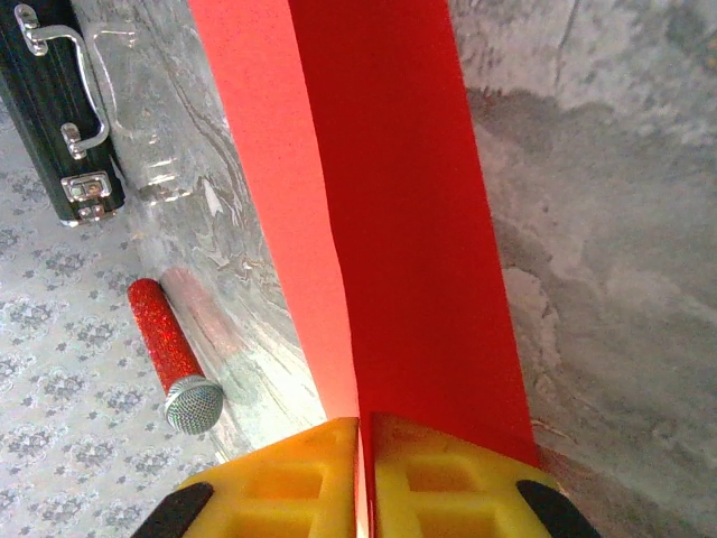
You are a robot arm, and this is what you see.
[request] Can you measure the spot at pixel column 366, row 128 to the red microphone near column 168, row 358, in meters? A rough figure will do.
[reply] Looks like 0.42 meters.
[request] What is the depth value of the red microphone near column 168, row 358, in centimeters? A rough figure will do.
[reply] About 43 centimeters.
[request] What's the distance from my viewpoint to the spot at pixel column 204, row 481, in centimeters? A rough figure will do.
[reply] It's 6 centimeters away.
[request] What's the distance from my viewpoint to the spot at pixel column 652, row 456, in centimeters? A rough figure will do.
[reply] 6 centimeters.
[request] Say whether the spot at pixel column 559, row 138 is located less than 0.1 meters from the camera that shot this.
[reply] yes
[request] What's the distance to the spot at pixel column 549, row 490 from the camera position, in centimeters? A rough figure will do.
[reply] I'd say 6 centimeters.
